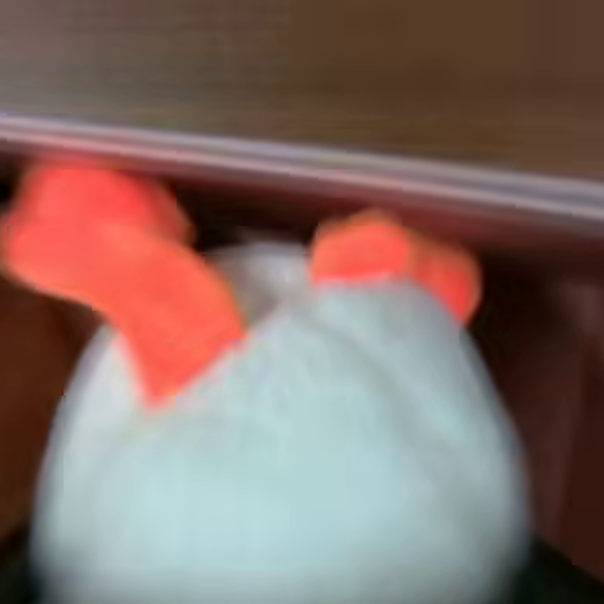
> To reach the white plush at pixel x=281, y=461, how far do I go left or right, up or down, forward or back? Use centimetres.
left by 0.0, then up by 2.1, then back by 1.0
